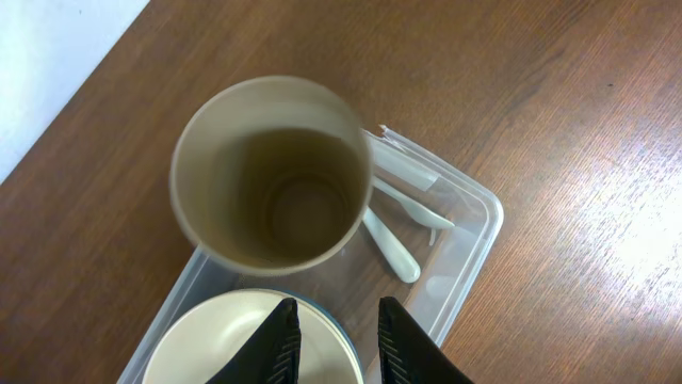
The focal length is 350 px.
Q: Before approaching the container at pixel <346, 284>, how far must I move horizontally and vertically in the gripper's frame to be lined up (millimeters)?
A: 6 mm right, 162 mm down.
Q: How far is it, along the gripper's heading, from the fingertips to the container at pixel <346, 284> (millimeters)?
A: 200 mm.
